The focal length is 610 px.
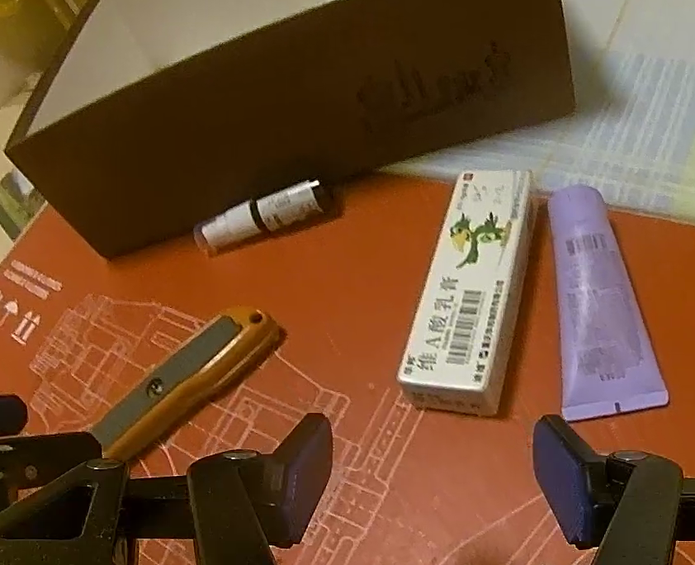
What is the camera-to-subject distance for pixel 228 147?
0.353 metres

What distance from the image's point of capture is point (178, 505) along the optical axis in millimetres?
90

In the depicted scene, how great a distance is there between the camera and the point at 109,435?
1.009ft

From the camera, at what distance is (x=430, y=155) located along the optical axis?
1.208ft

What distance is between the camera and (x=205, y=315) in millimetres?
360

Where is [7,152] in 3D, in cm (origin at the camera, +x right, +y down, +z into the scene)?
(-21.5, -7.9, 34.0)

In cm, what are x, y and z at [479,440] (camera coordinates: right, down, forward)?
(5.6, 6.8, 25.5)

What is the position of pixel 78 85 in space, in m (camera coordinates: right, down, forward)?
(-0.214, -0.151, 0.435)

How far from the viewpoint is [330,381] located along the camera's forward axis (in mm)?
302

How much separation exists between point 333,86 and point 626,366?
20.7 centimetres

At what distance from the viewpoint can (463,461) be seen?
0.827 ft

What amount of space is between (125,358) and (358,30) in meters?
0.233

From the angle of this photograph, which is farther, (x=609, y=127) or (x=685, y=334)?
(x=609, y=127)

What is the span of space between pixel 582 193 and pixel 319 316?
149 millimetres

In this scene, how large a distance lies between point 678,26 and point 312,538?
0.396 m

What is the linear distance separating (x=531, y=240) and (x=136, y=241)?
26.4 centimetres

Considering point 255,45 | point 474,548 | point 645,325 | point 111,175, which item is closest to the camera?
point 474,548

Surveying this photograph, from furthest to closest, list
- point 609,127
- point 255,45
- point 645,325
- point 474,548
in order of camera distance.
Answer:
point 609,127 → point 255,45 → point 645,325 → point 474,548

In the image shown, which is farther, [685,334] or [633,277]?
[633,277]

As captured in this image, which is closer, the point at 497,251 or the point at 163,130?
the point at 497,251

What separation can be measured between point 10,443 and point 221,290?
0.189 meters

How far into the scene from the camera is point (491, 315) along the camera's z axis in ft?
0.855

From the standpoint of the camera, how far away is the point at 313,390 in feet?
0.990
